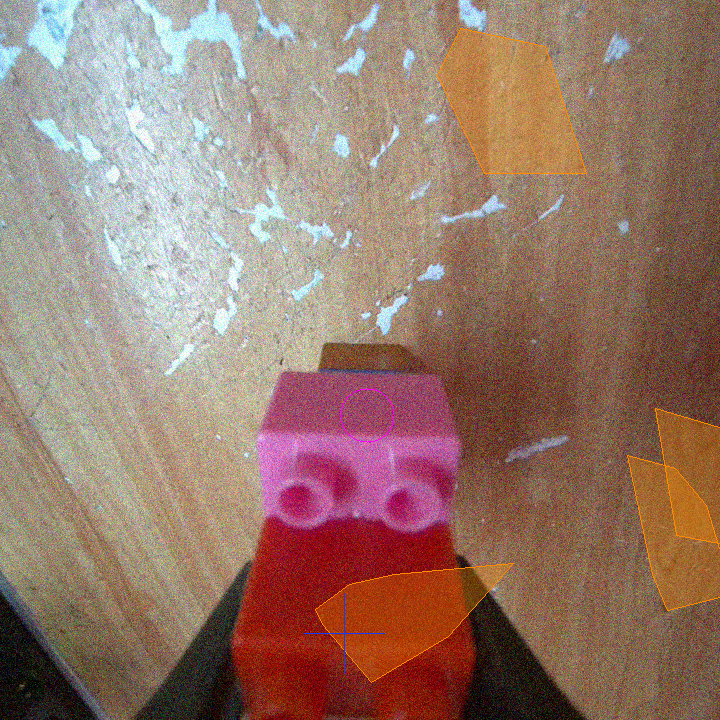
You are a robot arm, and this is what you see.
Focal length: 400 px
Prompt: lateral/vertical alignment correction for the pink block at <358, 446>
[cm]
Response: 0.0 cm to the right and 4.3 cm up

